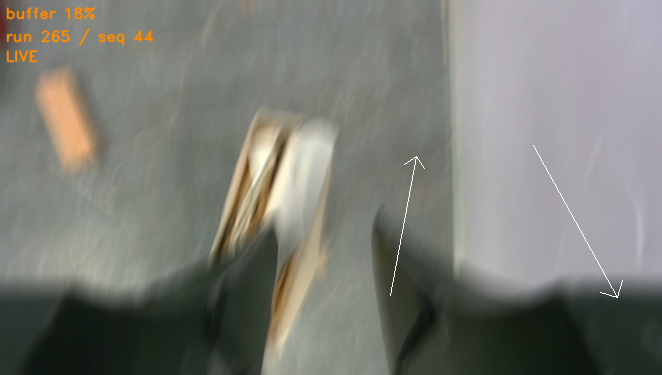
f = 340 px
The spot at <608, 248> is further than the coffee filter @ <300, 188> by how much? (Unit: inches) Roughly 2.4 inches farther from the camera.
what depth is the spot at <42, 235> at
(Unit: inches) Looks like 11.3 inches.
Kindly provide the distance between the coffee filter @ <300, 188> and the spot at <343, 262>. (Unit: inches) 6.7 inches or so.
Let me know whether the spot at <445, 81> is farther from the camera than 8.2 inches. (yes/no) yes
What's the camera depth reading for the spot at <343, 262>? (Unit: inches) About 13.9 inches from the camera.
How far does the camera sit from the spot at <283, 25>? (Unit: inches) I'd estimate 14.1 inches.
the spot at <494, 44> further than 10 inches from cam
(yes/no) yes
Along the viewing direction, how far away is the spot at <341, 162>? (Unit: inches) 14.2 inches or so.
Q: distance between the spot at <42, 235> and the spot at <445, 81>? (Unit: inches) 17.2 inches or so.
